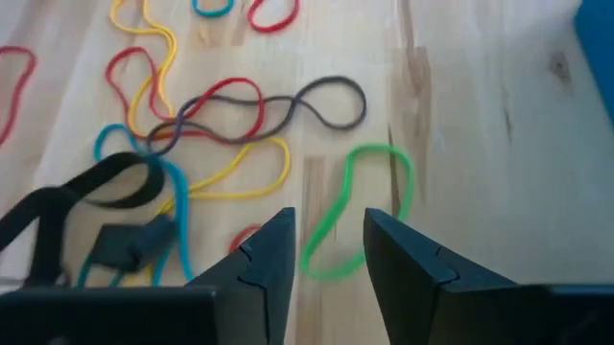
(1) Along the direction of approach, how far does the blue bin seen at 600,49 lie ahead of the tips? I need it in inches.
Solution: 2.3
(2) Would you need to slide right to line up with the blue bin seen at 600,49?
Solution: Yes
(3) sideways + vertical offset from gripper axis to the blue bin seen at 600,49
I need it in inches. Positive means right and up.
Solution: [5.0, 2.3]
